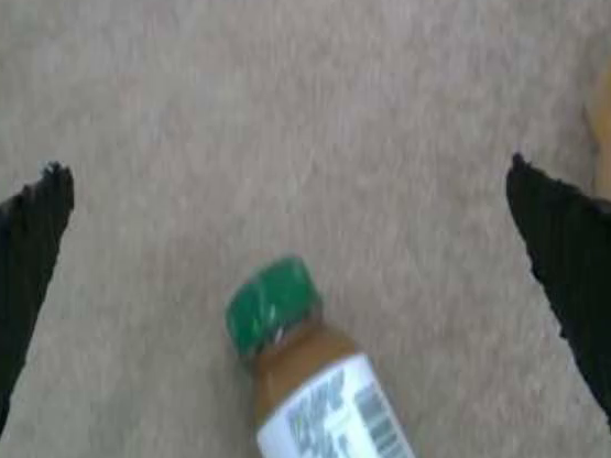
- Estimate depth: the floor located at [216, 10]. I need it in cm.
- approximately 32 cm
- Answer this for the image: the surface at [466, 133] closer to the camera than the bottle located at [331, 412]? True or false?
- false
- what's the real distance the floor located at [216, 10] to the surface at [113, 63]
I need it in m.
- approximately 0.07 m
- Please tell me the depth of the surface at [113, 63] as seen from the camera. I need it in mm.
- approximately 300 mm
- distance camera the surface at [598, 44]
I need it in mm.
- approximately 337 mm
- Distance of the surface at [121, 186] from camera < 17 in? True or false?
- true
